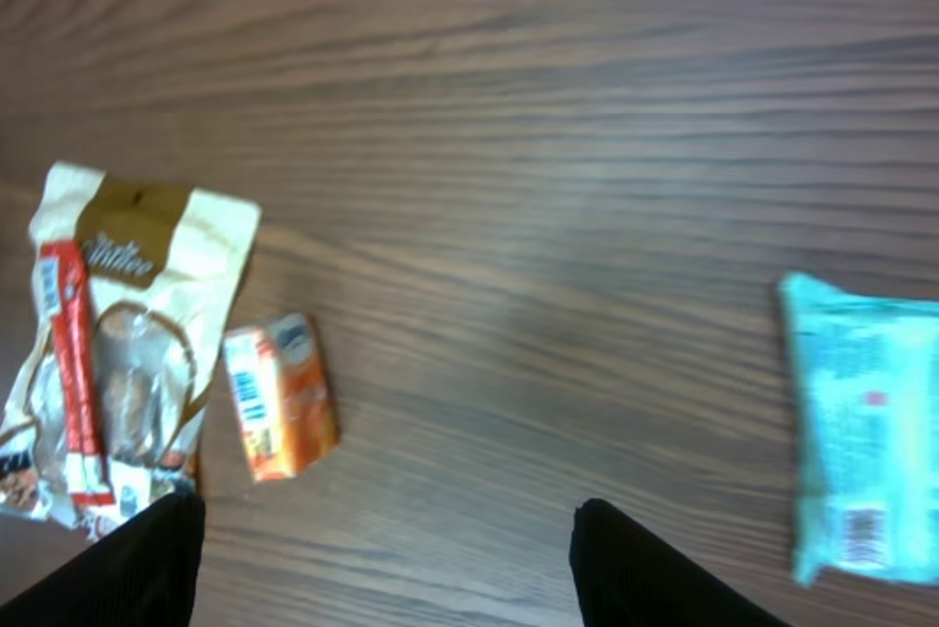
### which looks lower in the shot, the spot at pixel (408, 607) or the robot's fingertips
The spot at pixel (408, 607)

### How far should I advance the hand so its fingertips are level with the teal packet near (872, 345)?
117 millimetres

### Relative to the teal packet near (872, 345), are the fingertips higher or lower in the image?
Lower

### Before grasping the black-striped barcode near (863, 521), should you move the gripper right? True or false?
True

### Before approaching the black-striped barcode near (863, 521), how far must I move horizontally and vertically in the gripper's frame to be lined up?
185 millimetres right, 95 millimetres down

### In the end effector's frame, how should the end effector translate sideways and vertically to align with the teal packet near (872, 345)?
179 millimetres right, 27 millimetres down

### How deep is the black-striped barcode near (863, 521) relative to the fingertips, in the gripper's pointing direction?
98 millimetres

